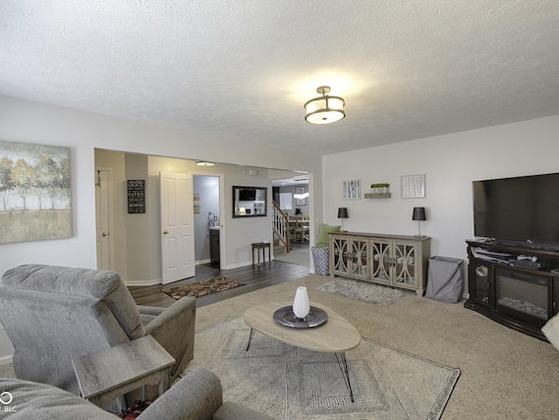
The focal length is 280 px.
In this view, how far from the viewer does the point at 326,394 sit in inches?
80.2

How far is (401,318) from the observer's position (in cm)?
332

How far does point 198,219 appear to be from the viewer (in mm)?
6873

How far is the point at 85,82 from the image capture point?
2295 mm

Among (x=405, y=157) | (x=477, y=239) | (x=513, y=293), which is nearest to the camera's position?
(x=513, y=293)

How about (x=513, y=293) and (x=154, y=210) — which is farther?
(x=154, y=210)

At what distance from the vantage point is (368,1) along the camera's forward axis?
4.63 feet

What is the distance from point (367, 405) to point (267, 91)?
2576mm

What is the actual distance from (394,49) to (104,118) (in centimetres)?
293

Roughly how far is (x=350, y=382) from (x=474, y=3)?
2.56m

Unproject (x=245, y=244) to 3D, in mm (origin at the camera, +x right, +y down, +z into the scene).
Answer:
(-801, 812, 6580)

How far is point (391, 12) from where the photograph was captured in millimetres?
1482

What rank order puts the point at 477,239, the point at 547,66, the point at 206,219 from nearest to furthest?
the point at 547,66 → the point at 477,239 → the point at 206,219

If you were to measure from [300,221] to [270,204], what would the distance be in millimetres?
3610

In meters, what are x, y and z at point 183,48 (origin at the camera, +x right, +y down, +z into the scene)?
(-0.62, -1.04, 1.82)

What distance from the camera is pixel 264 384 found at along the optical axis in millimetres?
2176

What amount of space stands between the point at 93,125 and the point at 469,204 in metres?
4.83

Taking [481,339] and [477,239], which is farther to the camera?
[477,239]

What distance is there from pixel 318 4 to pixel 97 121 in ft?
8.77

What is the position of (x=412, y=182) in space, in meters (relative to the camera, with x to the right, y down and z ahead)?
(2.17, -0.45, 4.51)

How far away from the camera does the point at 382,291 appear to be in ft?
14.0

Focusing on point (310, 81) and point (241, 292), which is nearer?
point (310, 81)

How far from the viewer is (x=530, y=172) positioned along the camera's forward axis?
3.40 m
